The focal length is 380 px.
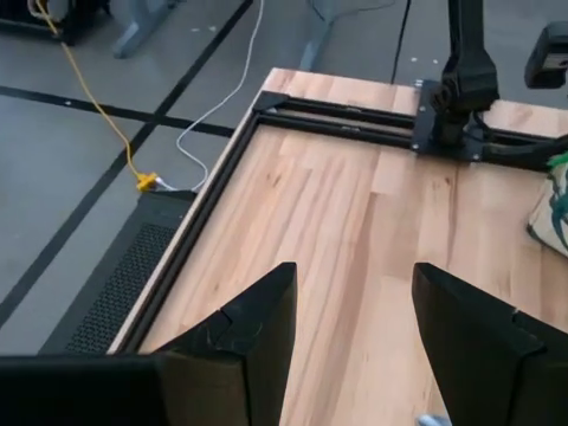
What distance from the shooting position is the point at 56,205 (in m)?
1.861

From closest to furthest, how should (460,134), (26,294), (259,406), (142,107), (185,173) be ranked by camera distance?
1. (259,406)
2. (460,134)
3. (26,294)
4. (185,173)
5. (142,107)

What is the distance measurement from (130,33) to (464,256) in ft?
8.910

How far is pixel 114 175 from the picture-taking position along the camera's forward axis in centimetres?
193.5

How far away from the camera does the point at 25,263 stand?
1682 mm

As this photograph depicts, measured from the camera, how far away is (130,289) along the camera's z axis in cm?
77.8

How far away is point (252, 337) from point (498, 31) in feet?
9.823

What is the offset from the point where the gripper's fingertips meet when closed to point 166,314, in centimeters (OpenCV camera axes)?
(-18.7, 12.5, 45.6)

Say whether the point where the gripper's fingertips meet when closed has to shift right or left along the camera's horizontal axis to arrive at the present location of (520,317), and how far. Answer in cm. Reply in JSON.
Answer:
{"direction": "right", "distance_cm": 2.2}

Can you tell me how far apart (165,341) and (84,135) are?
1921 mm

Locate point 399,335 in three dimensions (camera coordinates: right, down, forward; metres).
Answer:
(0.157, 0.166, 0.504)

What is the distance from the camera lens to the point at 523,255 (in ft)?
1.801

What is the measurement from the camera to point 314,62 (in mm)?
2307

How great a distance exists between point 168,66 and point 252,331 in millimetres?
2658

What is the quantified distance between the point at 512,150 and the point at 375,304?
37.6cm

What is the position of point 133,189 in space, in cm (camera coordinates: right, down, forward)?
(-69.9, -10.7, 186.8)

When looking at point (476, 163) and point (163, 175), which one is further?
point (163, 175)

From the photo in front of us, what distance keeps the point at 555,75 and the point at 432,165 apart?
1.274 ft

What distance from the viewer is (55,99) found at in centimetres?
235.3

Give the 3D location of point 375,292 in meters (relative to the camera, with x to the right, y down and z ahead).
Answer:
(0.133, 0.116, 0.544)

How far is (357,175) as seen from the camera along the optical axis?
676mm

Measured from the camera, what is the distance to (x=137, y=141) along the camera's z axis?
2.068 m

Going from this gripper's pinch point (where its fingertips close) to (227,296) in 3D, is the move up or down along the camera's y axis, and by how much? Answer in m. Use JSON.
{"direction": "down", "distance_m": 0.102}

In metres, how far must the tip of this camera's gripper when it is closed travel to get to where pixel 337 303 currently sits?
0.450

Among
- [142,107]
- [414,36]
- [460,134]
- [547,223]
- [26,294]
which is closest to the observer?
[547,223]
